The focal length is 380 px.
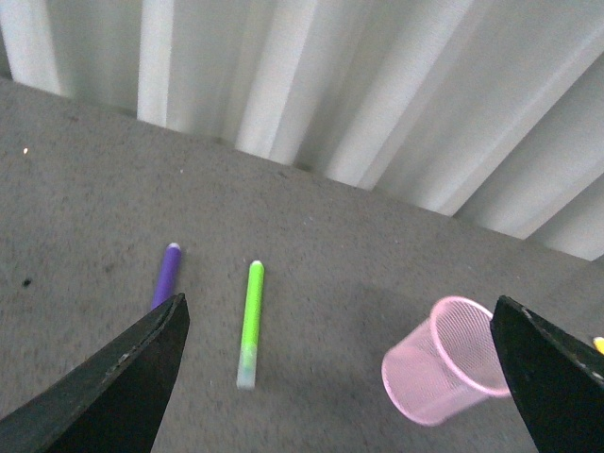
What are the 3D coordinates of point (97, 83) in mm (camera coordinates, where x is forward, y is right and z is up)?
(523, -287, 208)

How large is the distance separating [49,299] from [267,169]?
0.320 metres

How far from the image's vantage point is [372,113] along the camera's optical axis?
50.4cm

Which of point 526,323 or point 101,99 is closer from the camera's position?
point 526,323

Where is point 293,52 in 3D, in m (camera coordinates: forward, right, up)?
(0.436, -0.010, 0.209)

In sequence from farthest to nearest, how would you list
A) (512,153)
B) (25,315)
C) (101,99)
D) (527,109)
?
(512,153) > (101,99) > (527,109) > (25,315)

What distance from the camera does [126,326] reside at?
32.4cm

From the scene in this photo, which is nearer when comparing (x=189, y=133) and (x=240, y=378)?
(x=240, y=378)

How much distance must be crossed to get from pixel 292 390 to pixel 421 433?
13.0 centimetres

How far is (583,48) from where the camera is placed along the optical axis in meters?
0.425

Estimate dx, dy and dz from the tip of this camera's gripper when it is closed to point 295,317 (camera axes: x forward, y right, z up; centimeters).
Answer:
(29.0, -1.5, -6.7)

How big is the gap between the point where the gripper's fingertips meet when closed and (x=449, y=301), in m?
0.268

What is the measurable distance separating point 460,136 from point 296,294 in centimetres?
35.1

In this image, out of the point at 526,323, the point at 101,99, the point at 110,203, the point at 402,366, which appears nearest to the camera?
the point at 526,323

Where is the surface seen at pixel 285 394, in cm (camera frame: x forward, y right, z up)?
(33.3, -1.5, -14.4)

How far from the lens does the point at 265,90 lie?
1.591 feet

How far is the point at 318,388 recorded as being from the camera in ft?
1.141

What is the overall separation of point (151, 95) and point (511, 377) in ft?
1.701

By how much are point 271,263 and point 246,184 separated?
0.133 meters

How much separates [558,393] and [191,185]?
1.461ft

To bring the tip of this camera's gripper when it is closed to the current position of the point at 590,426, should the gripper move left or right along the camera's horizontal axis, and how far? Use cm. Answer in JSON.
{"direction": "right", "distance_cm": 4.5}

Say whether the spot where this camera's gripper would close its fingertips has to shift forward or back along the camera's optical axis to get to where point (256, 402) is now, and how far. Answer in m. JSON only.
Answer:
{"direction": "forward", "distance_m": 0.217}

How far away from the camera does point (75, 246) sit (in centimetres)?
35.7

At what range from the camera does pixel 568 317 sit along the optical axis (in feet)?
1.837

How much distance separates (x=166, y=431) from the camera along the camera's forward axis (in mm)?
282

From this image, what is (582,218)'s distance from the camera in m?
0.674

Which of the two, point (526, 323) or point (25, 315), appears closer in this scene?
point (526, 323)
